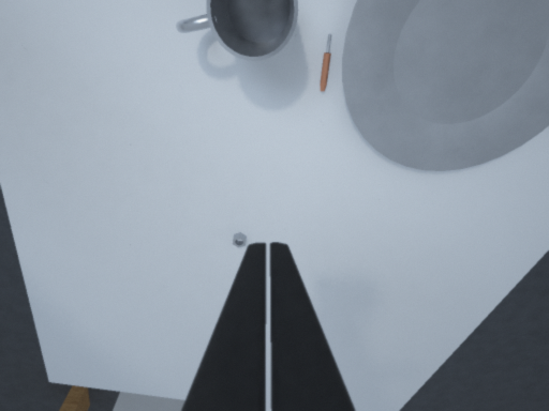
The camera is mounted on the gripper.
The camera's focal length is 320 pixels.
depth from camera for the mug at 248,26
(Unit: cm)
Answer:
32.9 cm
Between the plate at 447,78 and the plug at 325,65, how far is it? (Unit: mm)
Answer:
137 mm
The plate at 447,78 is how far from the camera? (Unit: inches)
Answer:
13.9 in
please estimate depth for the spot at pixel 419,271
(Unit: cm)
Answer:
51.6 cm
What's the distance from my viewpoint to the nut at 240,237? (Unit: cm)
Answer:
46.9 cm
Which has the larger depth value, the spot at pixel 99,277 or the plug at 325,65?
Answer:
the spot at pixel 99,277
